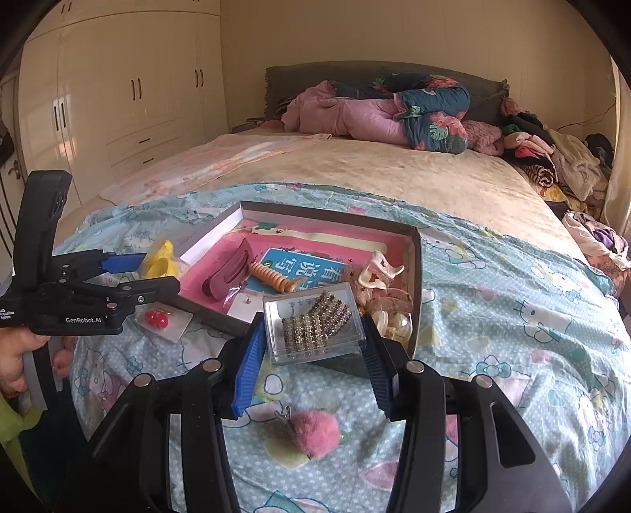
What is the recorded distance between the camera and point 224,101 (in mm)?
2376

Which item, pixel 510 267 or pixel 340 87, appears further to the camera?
pixel 340 87

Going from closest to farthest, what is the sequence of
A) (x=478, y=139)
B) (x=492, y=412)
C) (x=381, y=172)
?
1. (x=492, y=412)
2. (x=381, y=172)
3. (x=478, y=139)

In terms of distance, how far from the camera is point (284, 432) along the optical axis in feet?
0.506

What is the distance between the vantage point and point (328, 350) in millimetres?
100

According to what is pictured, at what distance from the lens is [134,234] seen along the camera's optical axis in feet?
1.403

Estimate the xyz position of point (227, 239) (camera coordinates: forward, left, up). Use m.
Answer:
(0.381, 0.141, 0.033)

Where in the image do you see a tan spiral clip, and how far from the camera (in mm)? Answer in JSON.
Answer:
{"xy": [273, 278], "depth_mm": 281}

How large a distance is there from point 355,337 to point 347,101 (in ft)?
4.358

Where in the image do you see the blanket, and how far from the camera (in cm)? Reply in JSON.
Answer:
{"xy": [513, 316], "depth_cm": 21.2}

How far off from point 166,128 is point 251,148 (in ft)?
5.537

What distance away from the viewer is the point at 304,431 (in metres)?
0.133

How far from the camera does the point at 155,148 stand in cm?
182.7

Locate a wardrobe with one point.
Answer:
(118,99)

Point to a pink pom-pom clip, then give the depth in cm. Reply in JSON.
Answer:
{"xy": [316, 431], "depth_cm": 13.2}

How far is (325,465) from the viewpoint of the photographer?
13.4cm

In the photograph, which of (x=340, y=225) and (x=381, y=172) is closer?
(x=340, y=225)

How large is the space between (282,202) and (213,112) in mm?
2676

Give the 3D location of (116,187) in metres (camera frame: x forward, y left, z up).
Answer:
(0.846, 0.955, 0.350)

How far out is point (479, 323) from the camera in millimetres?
214

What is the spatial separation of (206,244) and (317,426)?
0.305 m
